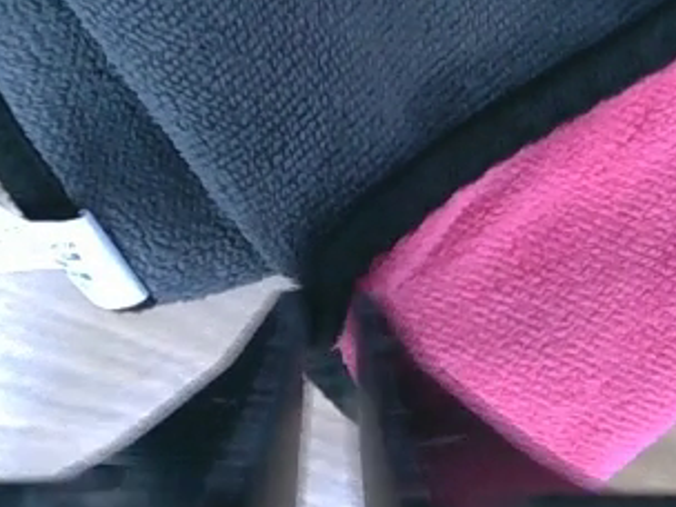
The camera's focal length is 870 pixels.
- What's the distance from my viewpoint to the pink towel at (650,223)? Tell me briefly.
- Around 17.0 centimetres.
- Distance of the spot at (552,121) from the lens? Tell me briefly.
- Estimated at 15.8 centimetres.
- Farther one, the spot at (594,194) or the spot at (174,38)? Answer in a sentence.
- I think the spot at (594,194).
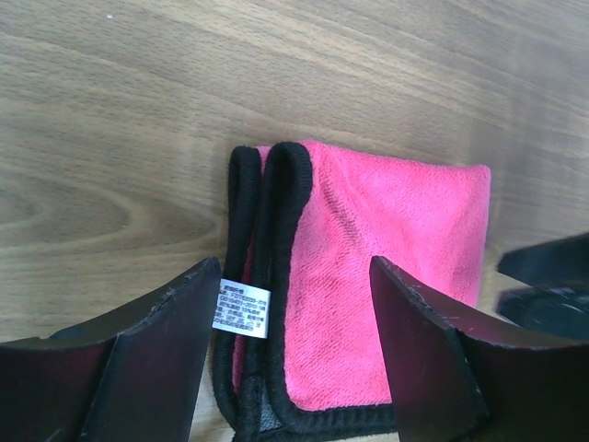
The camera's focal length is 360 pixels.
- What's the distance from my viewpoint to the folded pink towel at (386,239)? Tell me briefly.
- Around 18.7 centimetres.
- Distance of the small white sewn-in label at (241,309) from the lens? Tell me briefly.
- Estimated at 15.2 centimetres.
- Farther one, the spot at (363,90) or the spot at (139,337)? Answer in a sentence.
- I think the spot at (363,90).
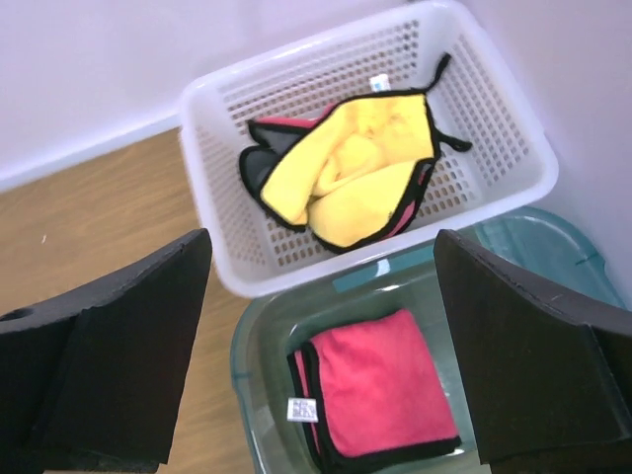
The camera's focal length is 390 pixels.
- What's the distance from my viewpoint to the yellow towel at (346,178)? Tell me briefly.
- Around 47.9 centimetres.
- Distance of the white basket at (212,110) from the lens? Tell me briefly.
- Estimated at 49.2 centimetres.
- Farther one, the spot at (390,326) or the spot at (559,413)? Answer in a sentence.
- I think the spot at (390,326).
